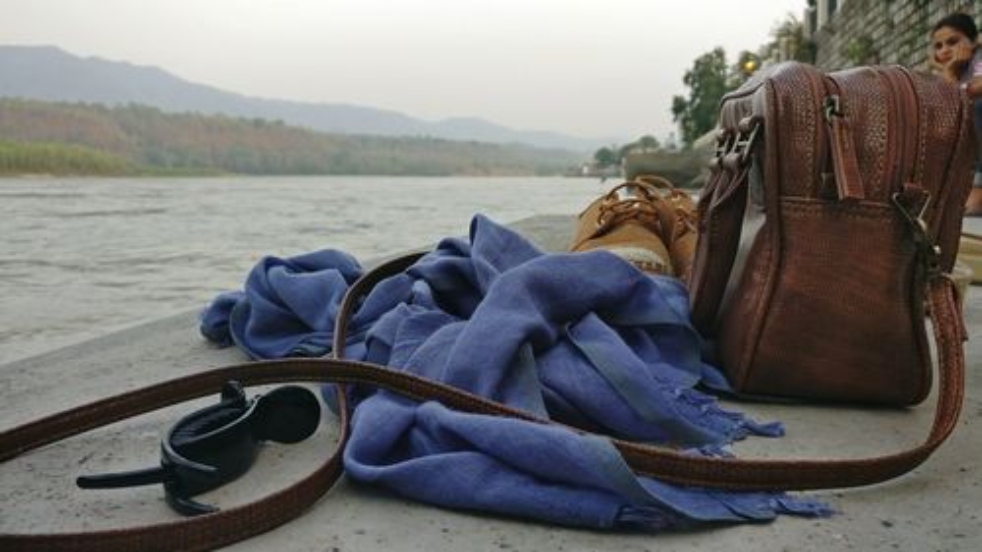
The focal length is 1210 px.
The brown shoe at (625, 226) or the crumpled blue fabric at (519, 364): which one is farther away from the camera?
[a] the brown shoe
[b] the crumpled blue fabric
a
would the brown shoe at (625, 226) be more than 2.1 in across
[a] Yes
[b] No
a
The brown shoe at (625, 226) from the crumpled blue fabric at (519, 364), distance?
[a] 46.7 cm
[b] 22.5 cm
a
